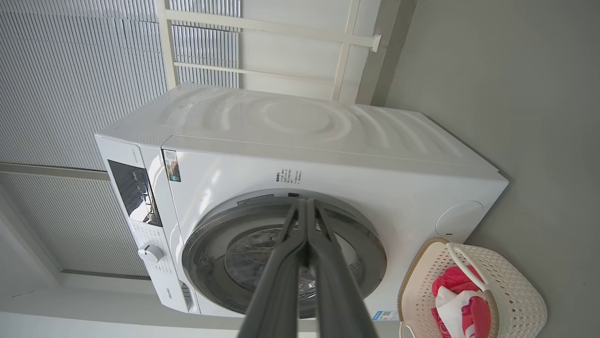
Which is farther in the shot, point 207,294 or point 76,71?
point 76,71

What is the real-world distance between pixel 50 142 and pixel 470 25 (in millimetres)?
2353

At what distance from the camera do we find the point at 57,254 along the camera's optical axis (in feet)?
6.493

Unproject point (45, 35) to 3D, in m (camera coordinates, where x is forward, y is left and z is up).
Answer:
(1.164, 1.385, 0.827)

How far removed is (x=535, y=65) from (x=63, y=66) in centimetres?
205.6

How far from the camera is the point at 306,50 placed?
48.19 inches

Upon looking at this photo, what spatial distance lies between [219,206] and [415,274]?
515 mm

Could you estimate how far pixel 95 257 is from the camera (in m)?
2.017

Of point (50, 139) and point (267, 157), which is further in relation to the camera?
point (50, 139)

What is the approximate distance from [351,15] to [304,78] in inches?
14.41

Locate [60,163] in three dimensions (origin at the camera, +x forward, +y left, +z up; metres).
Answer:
(1.585, 1.707, 0.170)

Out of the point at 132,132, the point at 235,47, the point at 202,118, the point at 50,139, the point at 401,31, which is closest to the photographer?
the point at 132,132

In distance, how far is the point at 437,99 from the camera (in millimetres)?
764

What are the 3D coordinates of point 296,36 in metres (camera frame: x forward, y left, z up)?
(1.184, 0.017, 0.781)

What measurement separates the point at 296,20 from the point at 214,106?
0.848 metres

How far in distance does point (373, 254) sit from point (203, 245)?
0.369 m

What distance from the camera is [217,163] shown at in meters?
0.423

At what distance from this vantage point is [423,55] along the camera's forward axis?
866 millimetres

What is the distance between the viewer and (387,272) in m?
0.622

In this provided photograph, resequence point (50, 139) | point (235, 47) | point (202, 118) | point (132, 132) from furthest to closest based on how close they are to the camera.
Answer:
point (50, 139), point (235, 47), point (202, 118), point (132, 132)

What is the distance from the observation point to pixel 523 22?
1.552 feet

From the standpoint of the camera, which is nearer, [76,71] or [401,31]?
[401,31]

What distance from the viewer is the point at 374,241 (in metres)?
0.491
